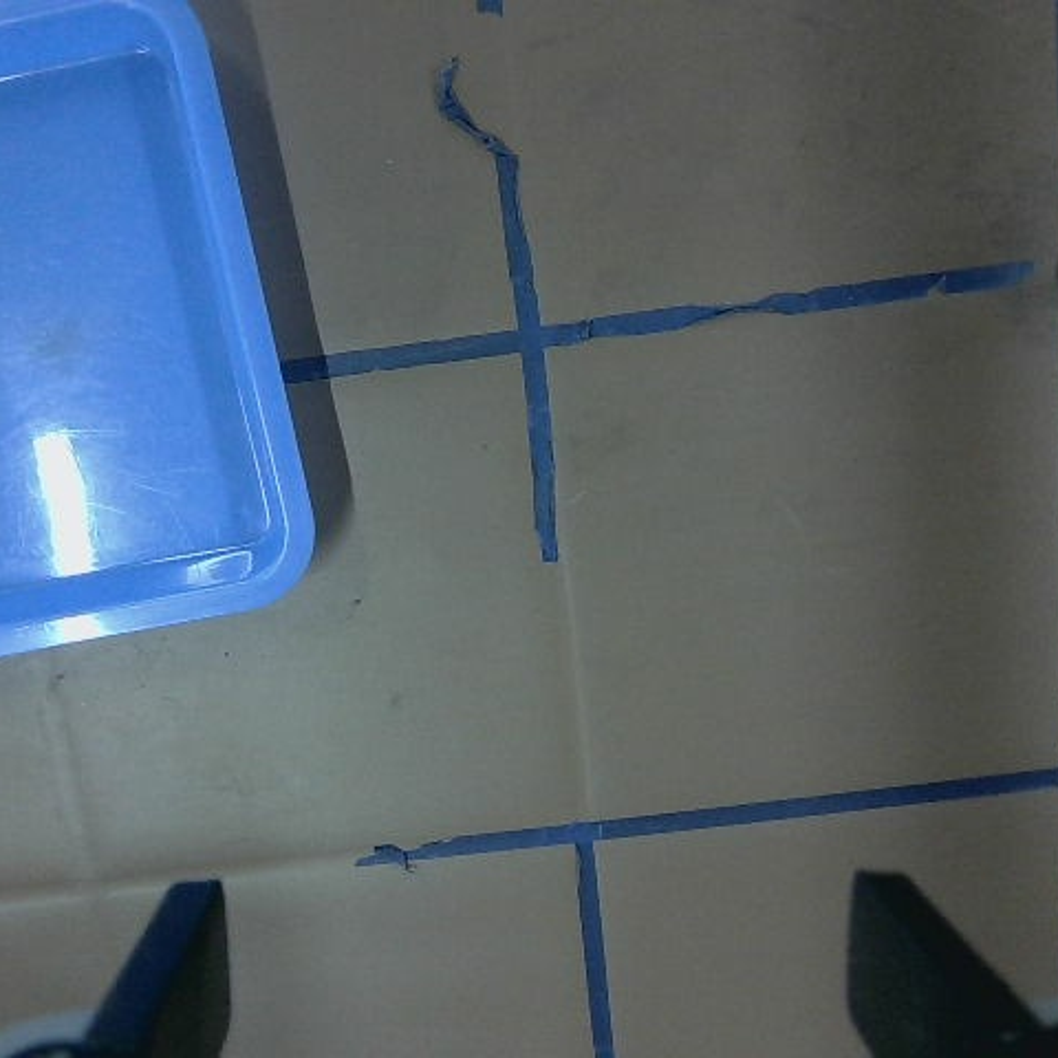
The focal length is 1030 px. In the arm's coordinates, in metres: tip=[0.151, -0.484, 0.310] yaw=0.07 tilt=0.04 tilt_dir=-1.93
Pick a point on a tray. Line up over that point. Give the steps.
Tray: at (276, 441)
Where the gripper would land: (494, 555)
Offset right in the image ~ -0.092 m
Offset up in the image ~ 0.057 m
Image right, in the arm's axes = (cos(yaw), sin(yaw)) = (cos(0.07), sin(0.07)) = (0.998, 0.070)
Image up, in the arm's axes = (-sin(yaw), cos(yaw)) = (-0.070, 0.998)
Move = offset right * image right + offset up * image up = -0.092 * (0.998, 0.070) + 0.057 * (-0.070, 0.998) = (-0.096, 0.050) m
Goal = tip + move = (0.151, -0.484) + (-0.096, 0.050) = (0.055, -0.434) m
Length of the move = sqrt((-0.096)**2 + 0.050**2) = 0.108 m
Lined up already (within 0.02 m)? 0.108 >= 0.02, so no
